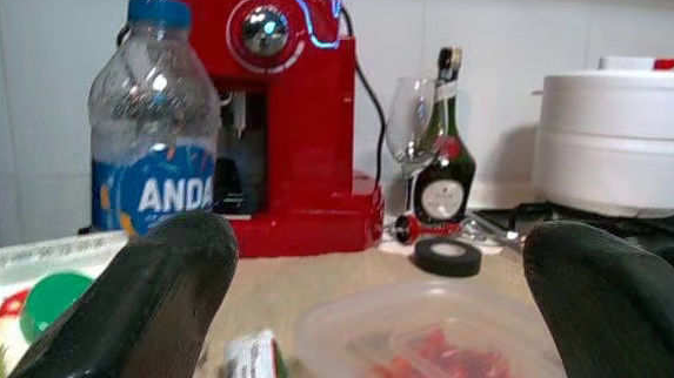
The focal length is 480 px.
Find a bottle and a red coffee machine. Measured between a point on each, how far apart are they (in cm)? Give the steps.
Bottle: pixel (154, 99), depth ≈ 22.9 cm
Red coffee machine: pixel (272, 49), depth ≈ 46.7 cm
Offset in the image plane ≈ 9.5 cm
Depth offset = 46.7 − 22.9 = 23.8 cm
Straight-line distance = √(offset in the image plane² + depth offset²) = √(9.5² + 23.8²) = 25.6 cm
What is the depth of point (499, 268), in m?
0.50
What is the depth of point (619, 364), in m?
0.07
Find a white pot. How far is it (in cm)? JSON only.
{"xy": [622, 148], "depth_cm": 55.3}
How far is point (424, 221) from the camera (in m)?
0.64
